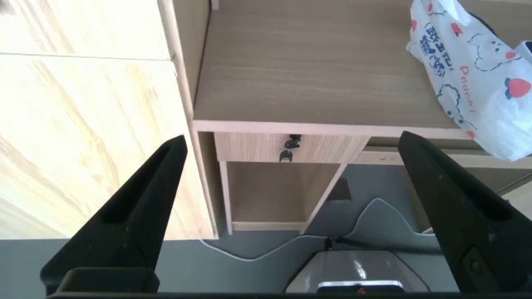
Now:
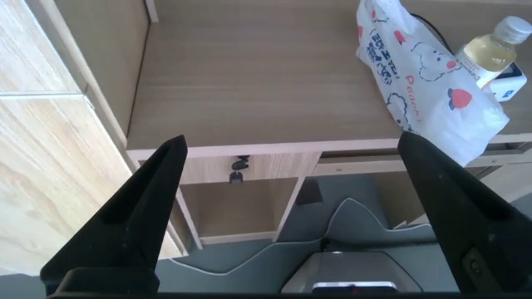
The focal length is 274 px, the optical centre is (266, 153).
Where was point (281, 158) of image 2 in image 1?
[329, 141]
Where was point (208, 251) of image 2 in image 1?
[237, 237]
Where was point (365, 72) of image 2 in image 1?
[415, 66]
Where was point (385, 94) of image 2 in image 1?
[436, 86]
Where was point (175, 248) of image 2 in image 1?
[210, 229]
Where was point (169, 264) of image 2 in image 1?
[199, 245]
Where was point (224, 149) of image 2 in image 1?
[281, 126]
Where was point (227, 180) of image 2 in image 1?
[276, 159]
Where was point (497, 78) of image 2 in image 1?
out of view
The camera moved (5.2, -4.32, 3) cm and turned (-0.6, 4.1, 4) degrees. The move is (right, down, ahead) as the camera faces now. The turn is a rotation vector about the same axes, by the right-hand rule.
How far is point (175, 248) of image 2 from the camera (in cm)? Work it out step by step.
Match in image 1: (210, 229)
Lens distortion: small
Without the rotation = (210, 229) rotated by (0.6, -4.1, -4) degrees = (195, 232)
Parallax in x = 195 − 175 = 20 px
Pixels from centre = 195 − 266 = -71 px
Depth = (focal length × move right − pixels from centre × move ahead) / parallax = (274 × 5.2 − (-71) × 3) / 20 = (1424.8 − (-213)) / 20 = 1637.8 / 20 = 81.9 cm
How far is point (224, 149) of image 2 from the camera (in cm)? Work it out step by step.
Match in image 1: (281, 126)
Lens distortion: small
Without the rotation = (281, 126) rotated by (0.6, -4.1, -4) degrees = (259, 123)
Parallax in x = 259 − 224 = 35 px
Pixels from centre = 259 − 266 = -7 px
Depth = (focal length × move right − pixels from centre × move ahead) / parallax = (274 × 5.2 − (-7) × 3) / 35 = (1424.8 − (-21)) / 35 = 1445.8 / 35 = 41.3 cm
